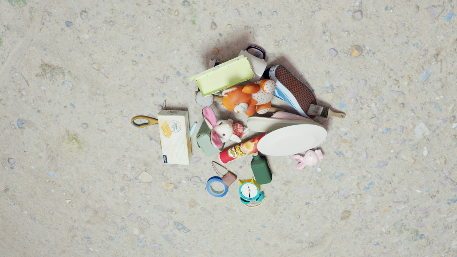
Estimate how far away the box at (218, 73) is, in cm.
103.6
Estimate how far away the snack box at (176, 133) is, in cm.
124.6
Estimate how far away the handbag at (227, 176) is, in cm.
131.9
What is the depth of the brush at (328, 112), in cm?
111.9
